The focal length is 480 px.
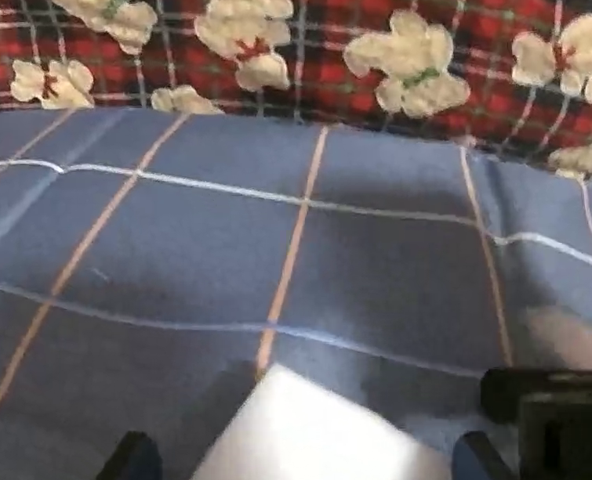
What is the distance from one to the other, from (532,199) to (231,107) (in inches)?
7.80

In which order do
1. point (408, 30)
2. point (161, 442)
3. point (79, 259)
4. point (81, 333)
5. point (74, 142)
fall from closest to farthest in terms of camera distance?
point (161, 442) < point (81, 333) < point (79, 259) < point (408, 30) < point (74, 142)

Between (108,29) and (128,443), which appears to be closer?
(128,443)

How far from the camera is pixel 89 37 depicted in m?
0.280

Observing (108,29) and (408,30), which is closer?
(408,30)

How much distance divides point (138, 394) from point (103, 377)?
1.4 cm

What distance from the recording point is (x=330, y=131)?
0.294m

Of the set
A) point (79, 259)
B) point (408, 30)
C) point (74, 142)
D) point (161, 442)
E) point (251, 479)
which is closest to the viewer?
point (251, 479)

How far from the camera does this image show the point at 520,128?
0.284m

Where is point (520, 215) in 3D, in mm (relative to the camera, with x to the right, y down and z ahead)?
(126, -17, 251)

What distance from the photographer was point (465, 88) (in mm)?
271

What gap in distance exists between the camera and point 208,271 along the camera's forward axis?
192 mm

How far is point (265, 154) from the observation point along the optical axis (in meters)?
0.269

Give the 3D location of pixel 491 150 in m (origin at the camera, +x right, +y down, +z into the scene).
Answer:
(0.130, -0.063, 0.301)

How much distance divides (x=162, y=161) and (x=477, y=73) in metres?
0.189

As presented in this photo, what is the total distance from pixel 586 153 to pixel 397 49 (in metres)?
0.152

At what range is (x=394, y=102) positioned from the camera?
0.938ft

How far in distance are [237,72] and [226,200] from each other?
0.102 metres

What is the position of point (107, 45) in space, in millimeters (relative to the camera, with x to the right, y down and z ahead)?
(-123, -134, 284)

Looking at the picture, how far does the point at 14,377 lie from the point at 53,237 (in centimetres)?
7.8

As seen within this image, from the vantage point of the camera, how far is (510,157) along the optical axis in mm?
300

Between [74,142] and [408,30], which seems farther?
[74,142]

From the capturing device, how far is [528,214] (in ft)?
0.832
